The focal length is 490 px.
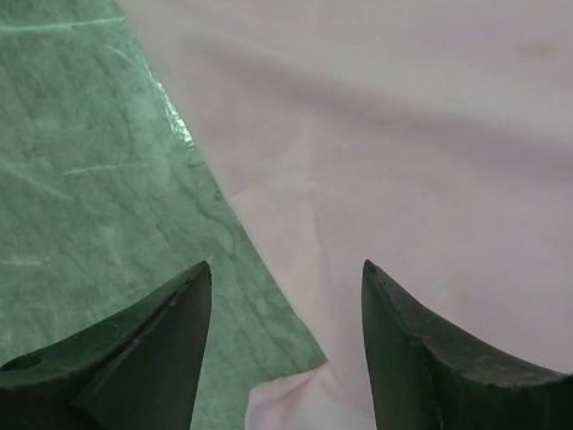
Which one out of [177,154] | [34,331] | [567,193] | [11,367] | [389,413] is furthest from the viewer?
[34,331]

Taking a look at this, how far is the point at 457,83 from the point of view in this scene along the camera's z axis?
0.228 meters

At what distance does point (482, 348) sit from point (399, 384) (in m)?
0.016

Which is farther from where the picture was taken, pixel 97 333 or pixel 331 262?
pixel 331 262

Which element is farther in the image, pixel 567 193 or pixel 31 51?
pixel 31 51

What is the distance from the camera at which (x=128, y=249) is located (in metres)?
0.262

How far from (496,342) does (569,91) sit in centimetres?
12.4

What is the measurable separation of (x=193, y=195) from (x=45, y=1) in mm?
130

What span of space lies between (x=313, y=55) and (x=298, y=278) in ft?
0.363

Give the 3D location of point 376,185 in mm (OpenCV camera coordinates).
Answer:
(44, -15, 238)

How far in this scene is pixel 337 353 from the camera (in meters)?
0.247

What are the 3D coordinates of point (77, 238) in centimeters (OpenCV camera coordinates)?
(-11.3, 1.3, 26.6)

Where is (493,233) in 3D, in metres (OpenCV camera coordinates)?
(0.099, 0.009, 0.231)

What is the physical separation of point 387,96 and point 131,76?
13.2 cm

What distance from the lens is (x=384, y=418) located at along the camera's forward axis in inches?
4.17

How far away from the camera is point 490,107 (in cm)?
22.6

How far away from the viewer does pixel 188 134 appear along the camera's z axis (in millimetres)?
252

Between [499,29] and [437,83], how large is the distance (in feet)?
0.122

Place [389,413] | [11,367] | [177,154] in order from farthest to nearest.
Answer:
[177,154] → [389,413] → [11,367]

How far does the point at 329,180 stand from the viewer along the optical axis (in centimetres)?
24.2

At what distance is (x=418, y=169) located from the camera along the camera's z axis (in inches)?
9.22

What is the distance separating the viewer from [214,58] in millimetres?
247

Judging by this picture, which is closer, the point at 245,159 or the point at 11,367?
the point at 11,367
